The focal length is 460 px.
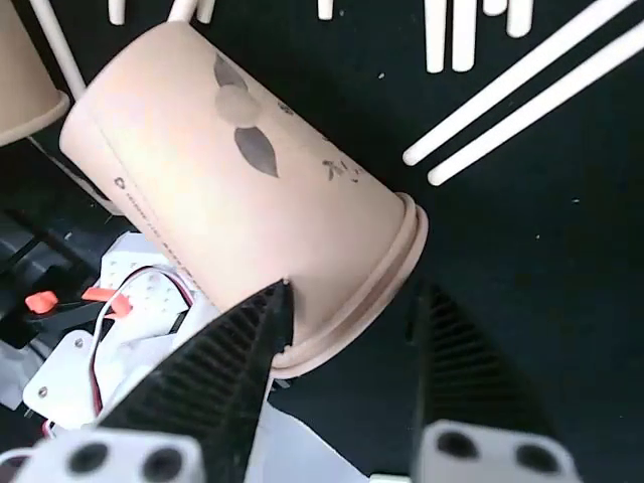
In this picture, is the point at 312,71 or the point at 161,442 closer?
the point at 161,442

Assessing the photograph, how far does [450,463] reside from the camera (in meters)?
0.074

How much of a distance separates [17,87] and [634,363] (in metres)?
0.252

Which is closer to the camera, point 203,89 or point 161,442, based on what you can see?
point 161,442

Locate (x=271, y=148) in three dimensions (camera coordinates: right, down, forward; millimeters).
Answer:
(-13, -25, 130)

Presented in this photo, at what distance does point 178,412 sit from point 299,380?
191mm

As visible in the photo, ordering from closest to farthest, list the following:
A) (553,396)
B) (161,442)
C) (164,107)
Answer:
1. (161,442)
2. (164,107)
3. (553,396)

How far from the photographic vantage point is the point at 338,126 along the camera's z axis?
0.510 ft

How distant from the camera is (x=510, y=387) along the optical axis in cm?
9.0

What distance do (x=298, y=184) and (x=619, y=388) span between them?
0.592 feet

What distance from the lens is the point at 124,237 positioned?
217 mm

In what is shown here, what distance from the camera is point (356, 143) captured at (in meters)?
0.158

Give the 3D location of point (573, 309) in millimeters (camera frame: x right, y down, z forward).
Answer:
(102, 30, 182)

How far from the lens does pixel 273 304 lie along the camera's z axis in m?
0.118

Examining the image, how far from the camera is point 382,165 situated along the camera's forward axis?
0.161m

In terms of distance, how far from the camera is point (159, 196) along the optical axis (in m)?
0.131

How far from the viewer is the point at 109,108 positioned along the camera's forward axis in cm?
12.5

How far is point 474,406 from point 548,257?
0.337 ft

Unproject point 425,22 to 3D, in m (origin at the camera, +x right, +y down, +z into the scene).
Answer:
(0.030, -0.059, 0.128)

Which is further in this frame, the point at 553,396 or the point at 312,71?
the point at 553,396

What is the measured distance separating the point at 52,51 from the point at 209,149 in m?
0.084

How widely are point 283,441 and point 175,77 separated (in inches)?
10.19

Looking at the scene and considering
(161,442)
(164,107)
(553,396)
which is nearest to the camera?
(161,442)
